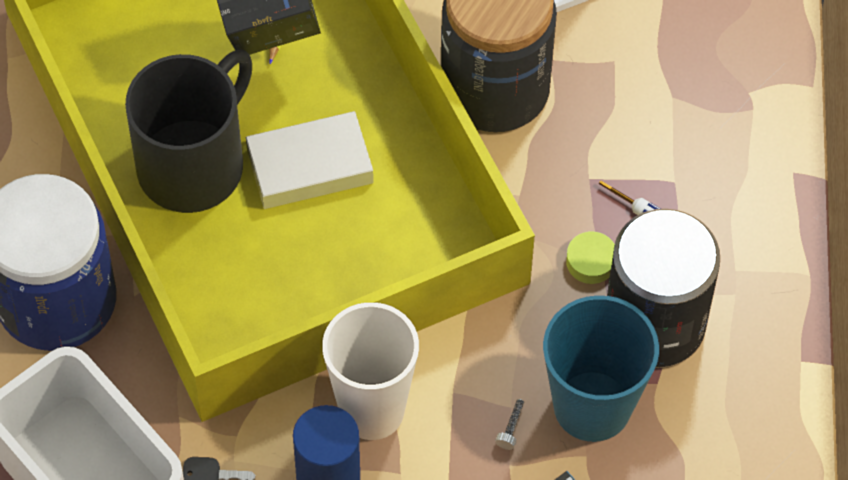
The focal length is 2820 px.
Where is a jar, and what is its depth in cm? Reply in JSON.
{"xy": [53, 264], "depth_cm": 192.4}
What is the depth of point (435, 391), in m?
2.008
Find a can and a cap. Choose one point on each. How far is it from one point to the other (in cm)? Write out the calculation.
Can: pixel (668, 277), depth ≈ 192.9 cm
Cap: pixel (590, 257), depth ≈ 204.5 cm
Difference in the image plane ≈ 4.8 cm
Depth difference = 204.5 − 192.9 = 11.6 cm
Straight-line distance = √(difference in the image plane² + depth difference²) = √(4.8² + 11.6²) = 12.6 cm
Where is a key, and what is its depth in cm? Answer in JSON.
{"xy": [211, 470], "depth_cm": 197.4}
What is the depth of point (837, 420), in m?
2.548
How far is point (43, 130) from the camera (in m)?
2.108
